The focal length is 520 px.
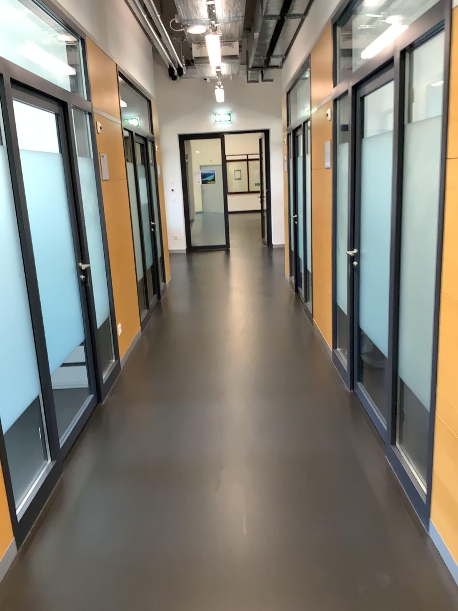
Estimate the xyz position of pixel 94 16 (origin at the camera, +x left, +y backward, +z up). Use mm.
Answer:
(1093, -4221, 2346)

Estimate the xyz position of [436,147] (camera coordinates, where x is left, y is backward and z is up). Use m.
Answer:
(-0.77, -1.93, 0.59)

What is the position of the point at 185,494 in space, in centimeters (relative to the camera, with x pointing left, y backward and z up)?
(22, -266, -95)

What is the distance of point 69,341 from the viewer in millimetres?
3234

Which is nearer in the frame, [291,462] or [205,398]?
[291,462]

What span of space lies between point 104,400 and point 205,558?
1.83m

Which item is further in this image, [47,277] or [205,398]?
[205,398]

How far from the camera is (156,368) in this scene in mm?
4429

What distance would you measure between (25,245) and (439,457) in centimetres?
206

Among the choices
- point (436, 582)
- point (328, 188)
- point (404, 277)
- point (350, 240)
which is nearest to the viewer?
point (436, 582)

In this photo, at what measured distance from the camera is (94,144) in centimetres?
399

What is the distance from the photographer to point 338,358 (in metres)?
4.15

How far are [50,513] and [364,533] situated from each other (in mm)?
1479

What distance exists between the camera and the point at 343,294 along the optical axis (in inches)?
149

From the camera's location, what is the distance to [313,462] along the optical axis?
9.45ft

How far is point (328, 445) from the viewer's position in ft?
10.0

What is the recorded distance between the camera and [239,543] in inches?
90.1

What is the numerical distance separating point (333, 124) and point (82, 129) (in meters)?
1.87

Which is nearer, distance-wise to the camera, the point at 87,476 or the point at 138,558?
the point at 138,558

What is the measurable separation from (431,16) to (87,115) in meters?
2.65

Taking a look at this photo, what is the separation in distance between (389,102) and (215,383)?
2.36 metres

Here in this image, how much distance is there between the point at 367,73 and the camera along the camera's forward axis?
289cm

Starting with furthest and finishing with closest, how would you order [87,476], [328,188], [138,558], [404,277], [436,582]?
[328,188] > [87,476] > [404,277] > [138,558] > [436,582]
